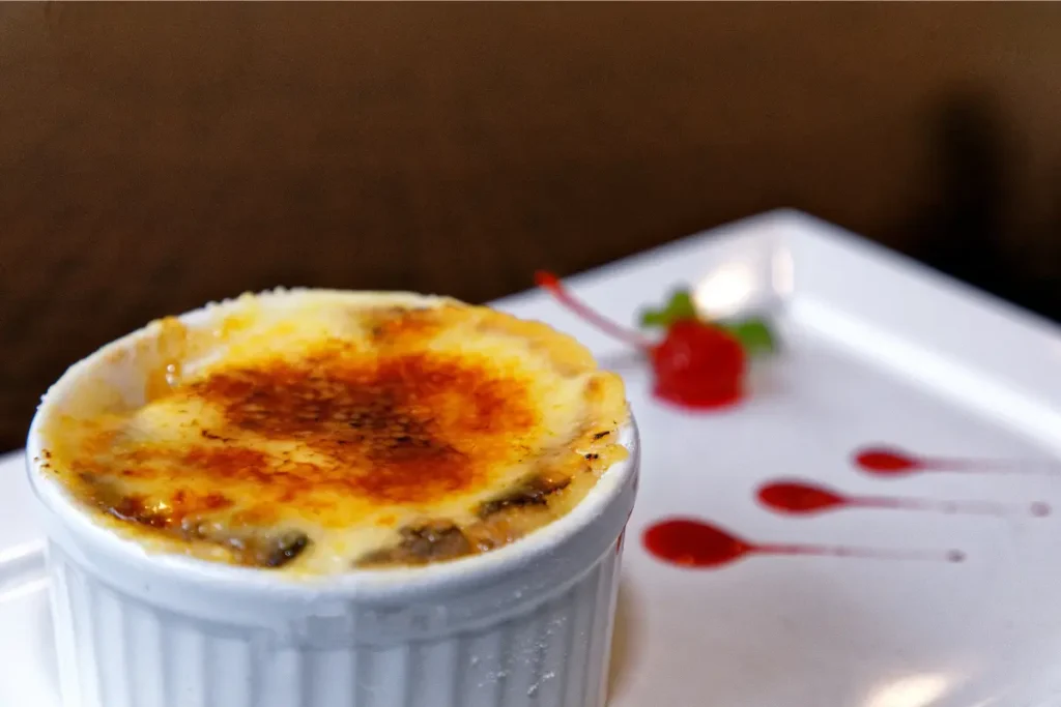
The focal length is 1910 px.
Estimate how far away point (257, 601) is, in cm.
27.0
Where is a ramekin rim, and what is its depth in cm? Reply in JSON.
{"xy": [323, 581], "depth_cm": 26.8}
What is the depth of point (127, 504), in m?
0.282
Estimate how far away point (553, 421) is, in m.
0.311
